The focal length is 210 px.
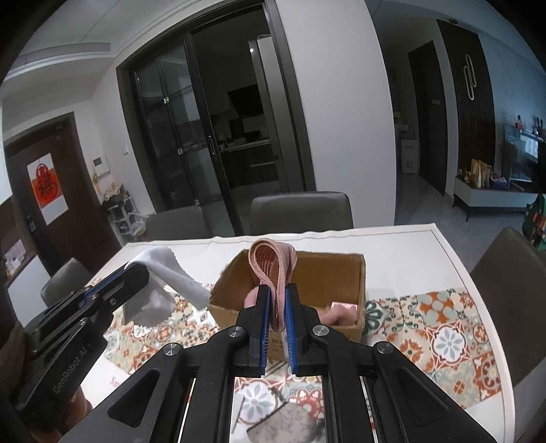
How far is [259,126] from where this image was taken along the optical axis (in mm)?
3349

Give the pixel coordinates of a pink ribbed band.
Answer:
[273, 262]

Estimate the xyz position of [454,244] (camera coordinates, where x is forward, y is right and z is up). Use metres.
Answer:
(1.380, 1.594, -0.087)

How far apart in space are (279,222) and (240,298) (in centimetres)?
39.6

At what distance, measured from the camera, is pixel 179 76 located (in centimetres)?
121.6

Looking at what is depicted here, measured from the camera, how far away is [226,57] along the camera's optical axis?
2.507m

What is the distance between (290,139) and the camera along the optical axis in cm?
141.6

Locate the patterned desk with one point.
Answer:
(444,337)

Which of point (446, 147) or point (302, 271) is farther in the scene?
point (446, 147)

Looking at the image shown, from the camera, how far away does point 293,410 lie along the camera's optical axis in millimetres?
244

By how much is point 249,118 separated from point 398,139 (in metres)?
2.577

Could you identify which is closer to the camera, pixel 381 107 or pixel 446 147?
pixel 381 107

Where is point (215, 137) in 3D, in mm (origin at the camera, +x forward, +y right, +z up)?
(1489, -479, 769)

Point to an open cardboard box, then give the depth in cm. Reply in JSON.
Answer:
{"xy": [345, 262], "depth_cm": 33.9}

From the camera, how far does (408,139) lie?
8.589 ft

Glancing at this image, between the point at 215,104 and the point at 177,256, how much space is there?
339.7cm

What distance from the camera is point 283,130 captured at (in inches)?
55.99

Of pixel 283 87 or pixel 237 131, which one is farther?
pixel 237 131

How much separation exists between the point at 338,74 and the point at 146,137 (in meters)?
1.698

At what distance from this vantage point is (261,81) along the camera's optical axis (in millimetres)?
1299
